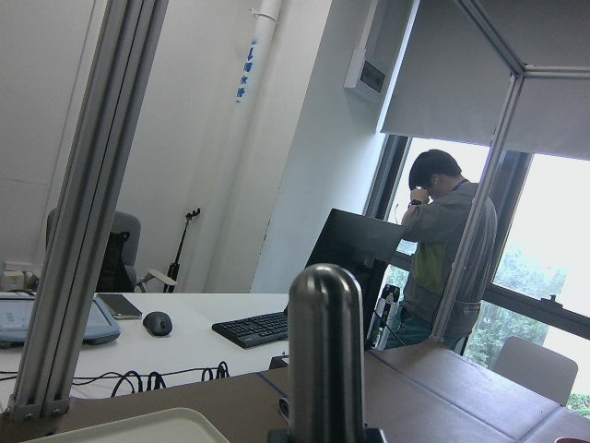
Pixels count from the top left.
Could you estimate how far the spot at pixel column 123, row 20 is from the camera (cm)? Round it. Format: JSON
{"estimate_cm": 51}

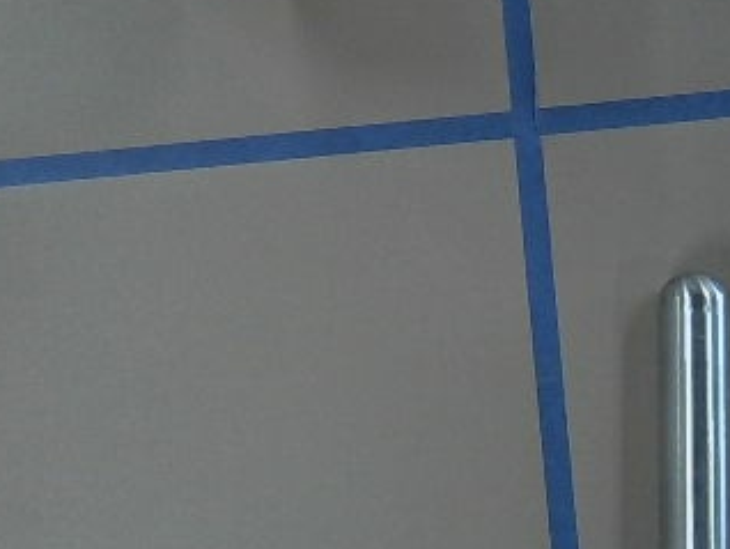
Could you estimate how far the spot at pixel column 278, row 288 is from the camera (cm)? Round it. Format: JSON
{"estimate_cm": 39}

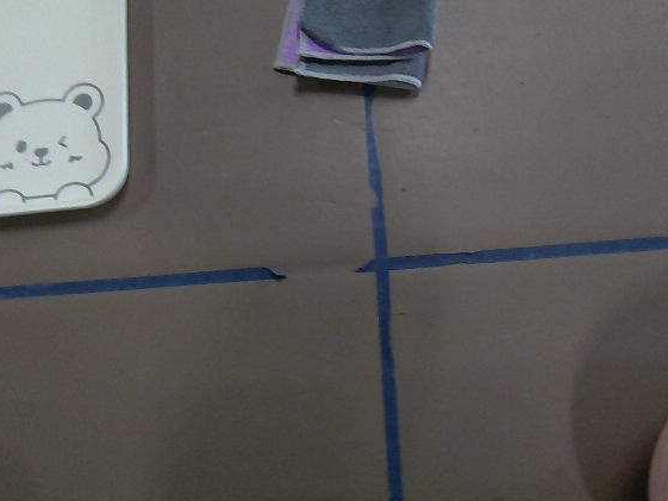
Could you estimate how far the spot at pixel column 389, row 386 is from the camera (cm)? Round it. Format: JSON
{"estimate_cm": 40}

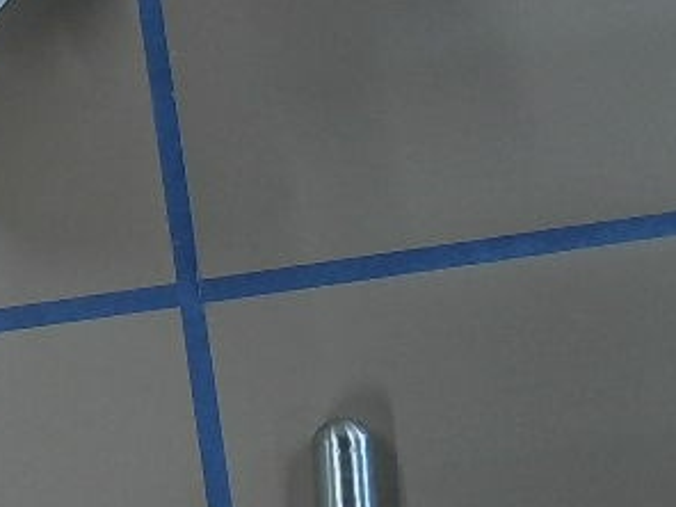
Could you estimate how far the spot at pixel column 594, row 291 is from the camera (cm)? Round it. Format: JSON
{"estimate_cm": 45}

